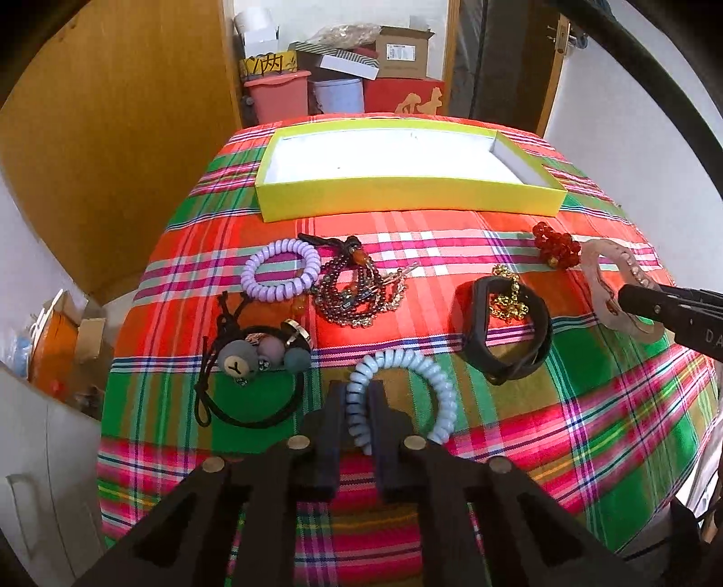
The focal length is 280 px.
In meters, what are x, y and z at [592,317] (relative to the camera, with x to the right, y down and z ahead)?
(0.172, 0.001, 0.150)

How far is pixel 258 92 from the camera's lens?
63.2 centimetres

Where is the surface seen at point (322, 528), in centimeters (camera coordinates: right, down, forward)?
(-1.5, 9.0, 9.1)

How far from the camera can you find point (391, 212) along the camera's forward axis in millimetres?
204

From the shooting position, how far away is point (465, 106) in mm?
1358

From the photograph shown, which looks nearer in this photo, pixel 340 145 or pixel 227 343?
pixel 227 343

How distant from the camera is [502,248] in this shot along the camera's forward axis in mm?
184

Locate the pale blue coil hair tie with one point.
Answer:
(397, 393)

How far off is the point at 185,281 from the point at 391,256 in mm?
144

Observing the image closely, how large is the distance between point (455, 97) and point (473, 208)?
1782 millimetres

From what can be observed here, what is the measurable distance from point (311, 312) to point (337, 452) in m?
0.090

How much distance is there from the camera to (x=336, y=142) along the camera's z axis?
27.7 cm

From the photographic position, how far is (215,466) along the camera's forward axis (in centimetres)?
6.4

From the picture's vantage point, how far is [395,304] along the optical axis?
0.154 metres

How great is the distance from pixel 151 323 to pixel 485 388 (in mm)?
206

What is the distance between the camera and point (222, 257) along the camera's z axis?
17.9 centimetres

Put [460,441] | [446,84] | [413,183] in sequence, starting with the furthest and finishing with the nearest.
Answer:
1. [446,84]
2. [413,183]
3. [460,441]

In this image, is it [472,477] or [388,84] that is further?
[388,84]
